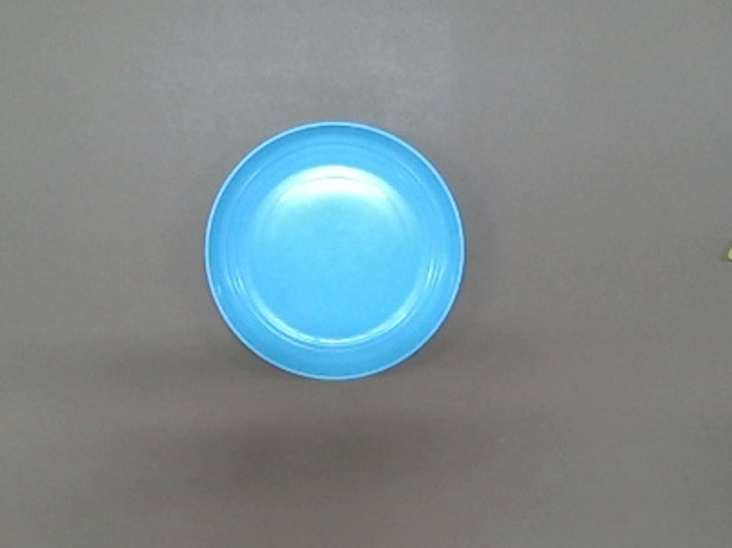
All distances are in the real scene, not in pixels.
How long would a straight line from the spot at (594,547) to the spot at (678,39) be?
approximately 42.1 cm
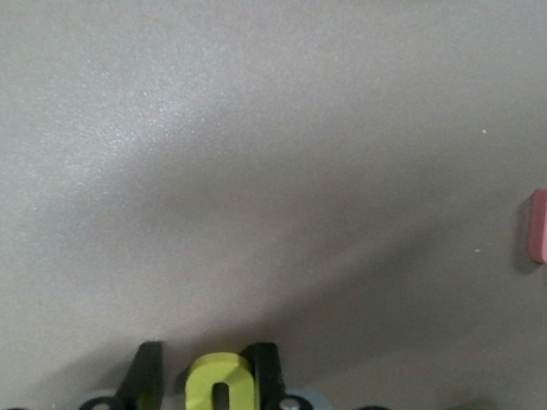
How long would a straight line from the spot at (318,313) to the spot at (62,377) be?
approximately 8.9 cm
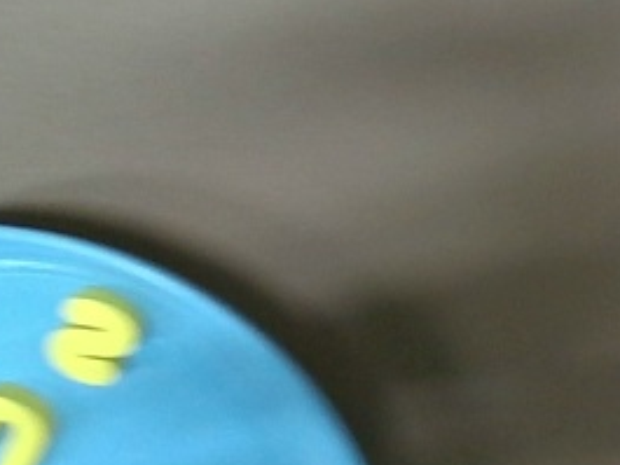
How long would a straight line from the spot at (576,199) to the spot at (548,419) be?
approximately 6.4 cm
